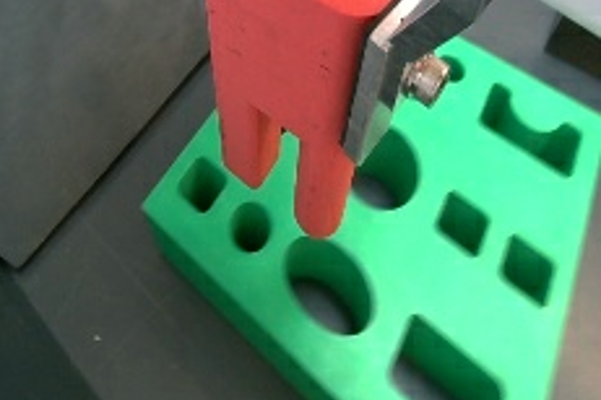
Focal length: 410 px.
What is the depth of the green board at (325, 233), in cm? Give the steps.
Real size ≈ 25.8 cm
Edge pixels: (148, 195), (573, 288)
Apparent size = √((573 - 148)² + (288 - 195)²) = 435 px
Distance = focal length · real size / apparent size = 410 · 25.8 / 435 = 24.3 cm
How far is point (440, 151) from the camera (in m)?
0.28
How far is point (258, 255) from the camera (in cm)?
24.5
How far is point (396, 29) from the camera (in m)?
0.11
